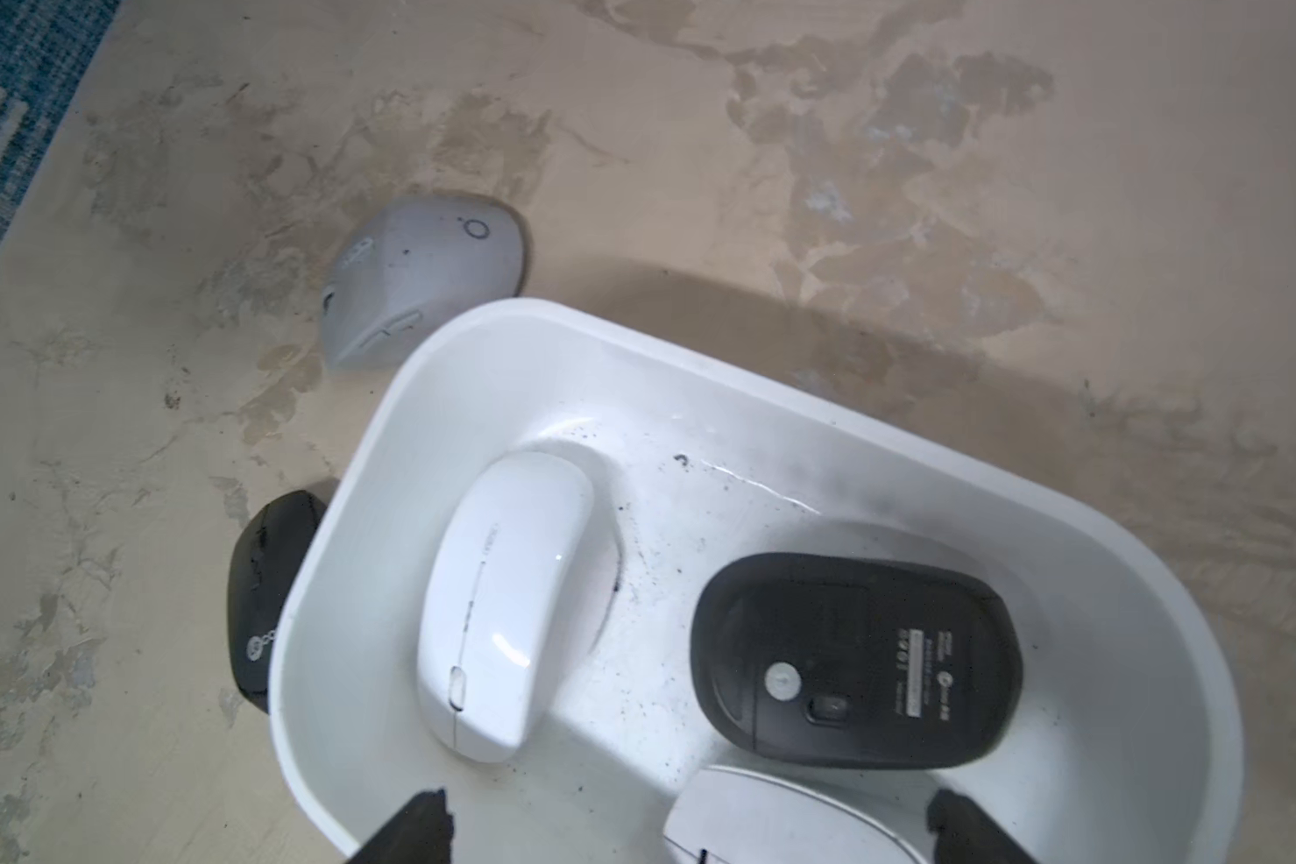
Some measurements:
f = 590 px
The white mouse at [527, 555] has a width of 0.066 metres.
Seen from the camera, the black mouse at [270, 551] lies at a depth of 0.259 metres.
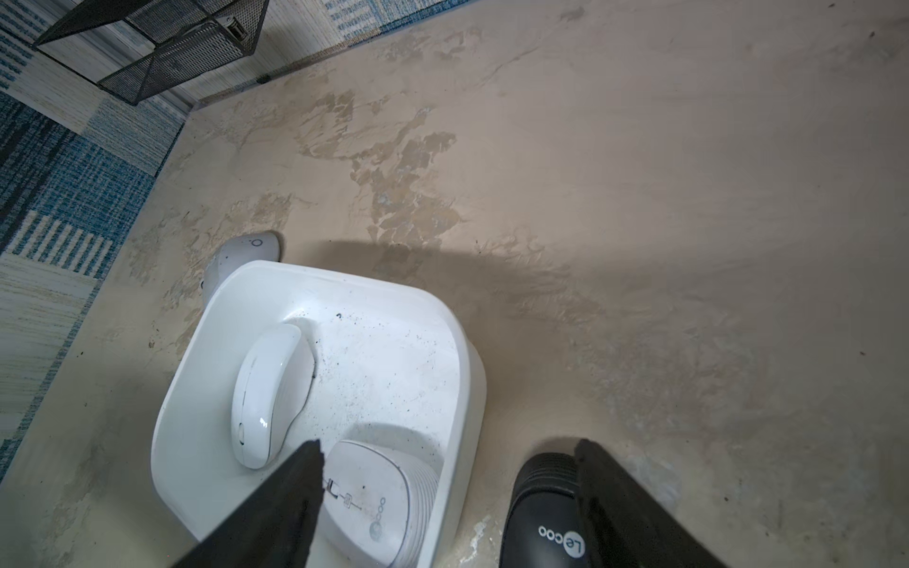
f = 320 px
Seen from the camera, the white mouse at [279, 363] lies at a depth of 0.265 metres.
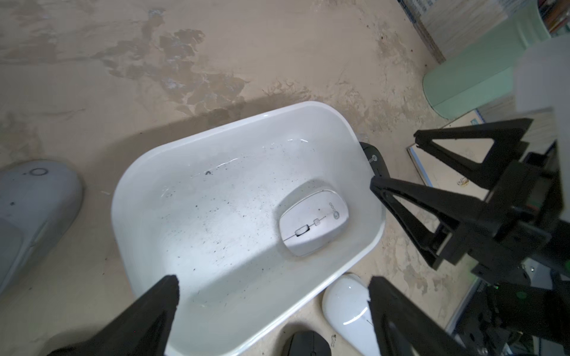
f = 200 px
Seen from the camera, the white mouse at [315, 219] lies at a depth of 0.228 metres.
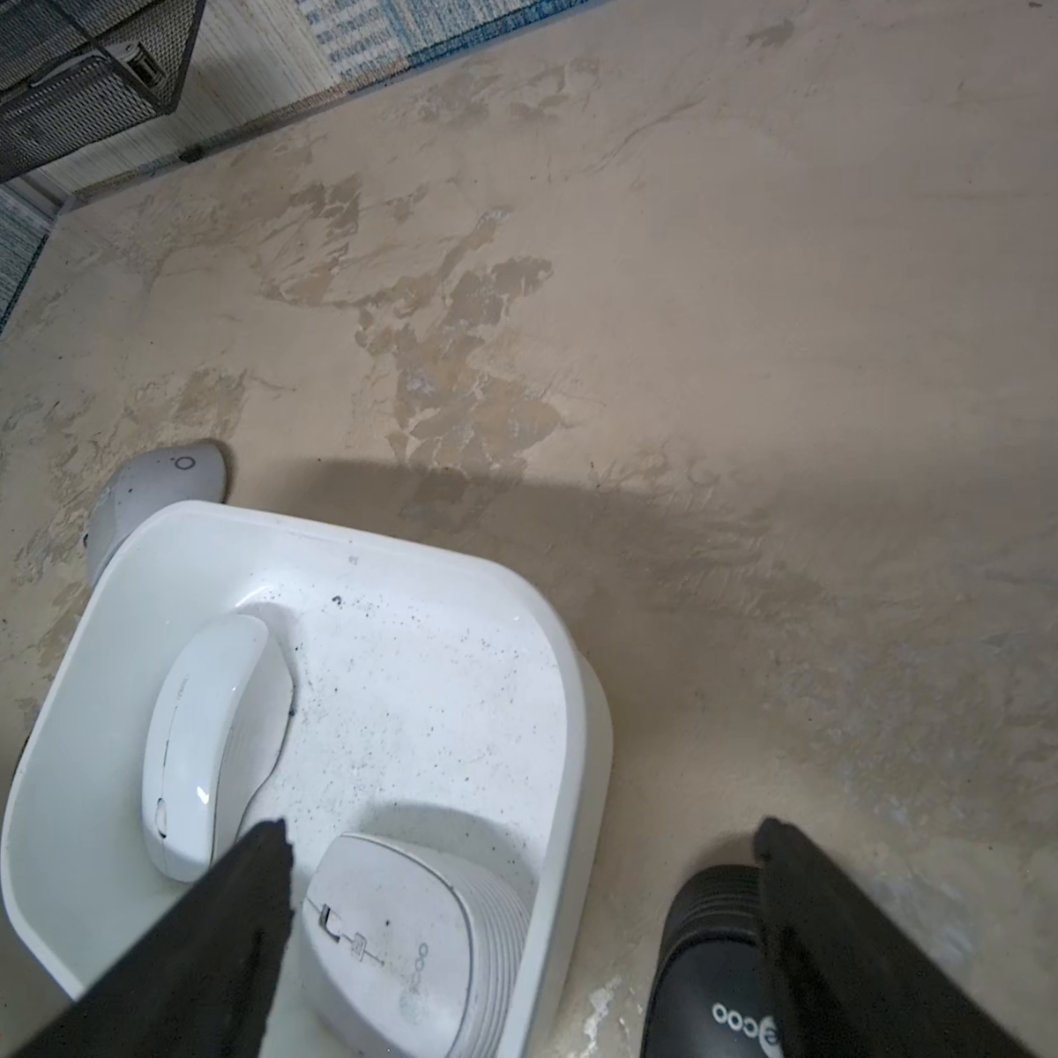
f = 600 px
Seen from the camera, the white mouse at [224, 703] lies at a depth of 0.267 metres.
